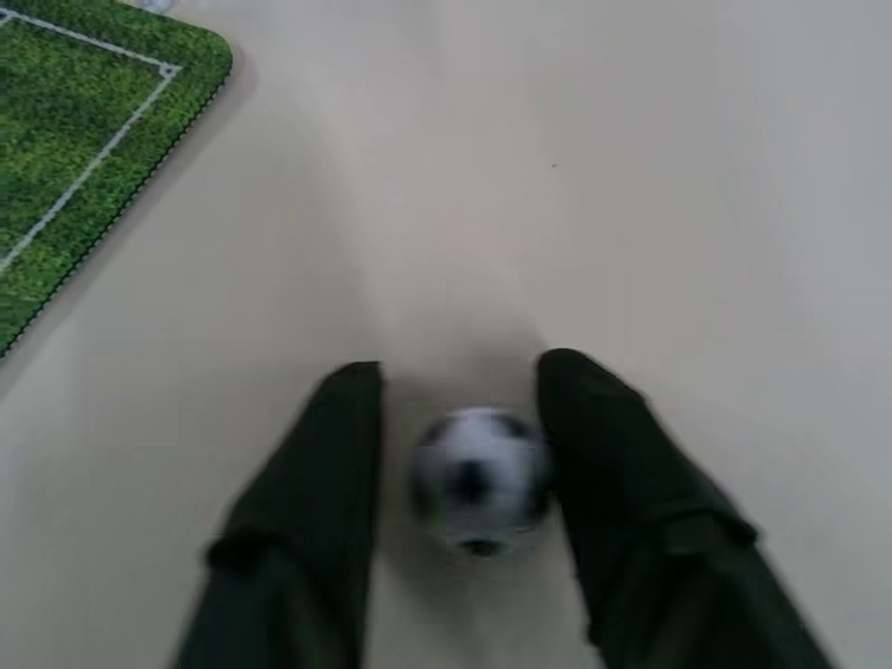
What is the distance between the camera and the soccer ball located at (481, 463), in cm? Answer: approx. 7.6 centimetres
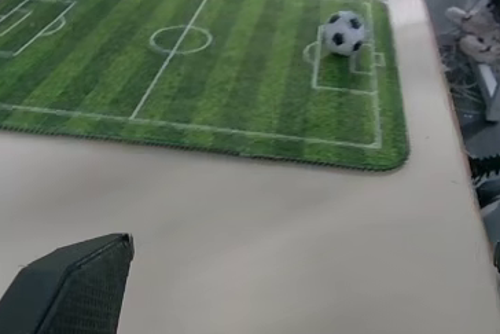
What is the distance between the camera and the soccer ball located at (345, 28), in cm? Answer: approx. 27.3 centimetres
